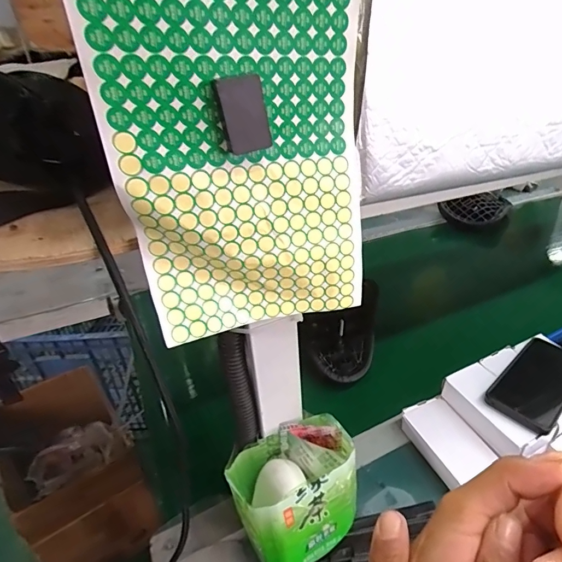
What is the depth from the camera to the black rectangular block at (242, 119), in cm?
22.5
